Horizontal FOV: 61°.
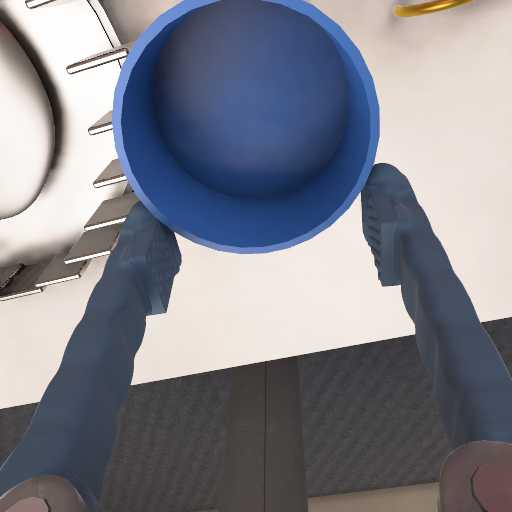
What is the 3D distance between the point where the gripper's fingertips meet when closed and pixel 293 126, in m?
0.045

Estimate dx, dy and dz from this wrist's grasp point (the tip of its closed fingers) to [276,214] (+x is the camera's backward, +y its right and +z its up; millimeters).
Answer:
(-13, 5, 4)

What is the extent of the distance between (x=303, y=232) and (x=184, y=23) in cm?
9.3

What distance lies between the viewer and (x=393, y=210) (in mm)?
139

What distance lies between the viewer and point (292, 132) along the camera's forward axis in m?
0.190

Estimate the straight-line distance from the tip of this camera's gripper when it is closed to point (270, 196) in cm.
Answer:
3.3

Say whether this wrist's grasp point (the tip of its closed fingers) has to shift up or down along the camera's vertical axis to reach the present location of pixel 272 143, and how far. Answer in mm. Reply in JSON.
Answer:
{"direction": "up", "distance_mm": 36}

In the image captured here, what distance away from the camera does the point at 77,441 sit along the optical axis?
0.091m

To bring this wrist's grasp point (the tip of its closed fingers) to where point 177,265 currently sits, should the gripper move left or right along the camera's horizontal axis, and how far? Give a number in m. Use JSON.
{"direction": "left", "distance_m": 0.037}

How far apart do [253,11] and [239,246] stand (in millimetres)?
90

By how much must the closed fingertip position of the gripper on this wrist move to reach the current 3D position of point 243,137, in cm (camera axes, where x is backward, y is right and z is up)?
(-1.5, -1.0, 3.8)

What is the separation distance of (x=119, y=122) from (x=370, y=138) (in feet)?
0.276

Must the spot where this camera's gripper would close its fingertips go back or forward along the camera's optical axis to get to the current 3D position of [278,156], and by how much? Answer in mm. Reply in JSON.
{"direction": "forward", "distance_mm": 20}

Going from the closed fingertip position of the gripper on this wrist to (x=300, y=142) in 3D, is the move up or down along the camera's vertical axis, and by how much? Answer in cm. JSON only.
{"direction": "up", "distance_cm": 3.6}

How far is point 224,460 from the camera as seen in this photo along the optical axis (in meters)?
0.767

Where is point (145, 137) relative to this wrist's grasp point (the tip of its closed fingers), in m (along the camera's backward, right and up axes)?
(0.003, -0.048, 0.033)

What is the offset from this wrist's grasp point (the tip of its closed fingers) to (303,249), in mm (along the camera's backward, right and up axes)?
(-192, 36, -9)

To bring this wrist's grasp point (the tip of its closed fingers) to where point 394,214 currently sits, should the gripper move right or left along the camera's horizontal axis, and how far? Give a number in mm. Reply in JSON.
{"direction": "right", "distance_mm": 40}

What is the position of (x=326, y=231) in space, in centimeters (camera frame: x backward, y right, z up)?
(-35.8, 5.8, 2.0)

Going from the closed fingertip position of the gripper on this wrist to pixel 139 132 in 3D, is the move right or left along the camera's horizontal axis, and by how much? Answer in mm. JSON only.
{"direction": "left", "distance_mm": 49}
